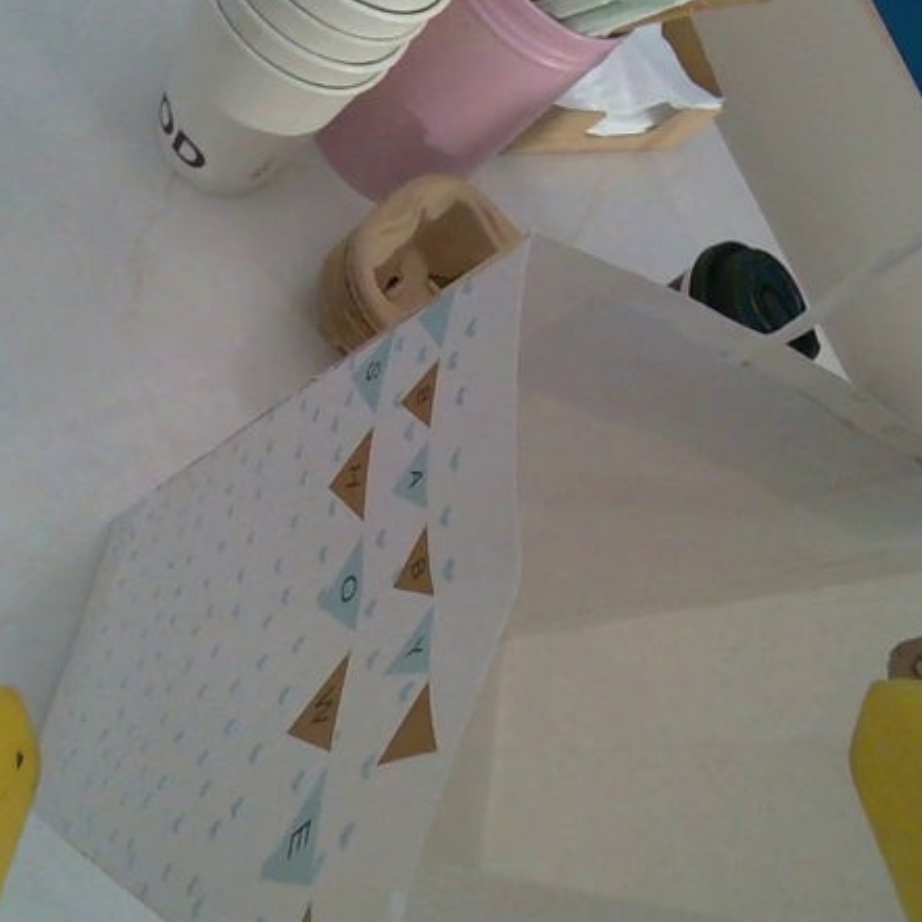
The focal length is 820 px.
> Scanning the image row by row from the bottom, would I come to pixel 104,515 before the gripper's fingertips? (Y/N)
N.
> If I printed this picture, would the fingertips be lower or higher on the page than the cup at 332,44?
Lower.
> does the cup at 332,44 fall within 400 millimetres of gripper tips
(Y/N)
Y.
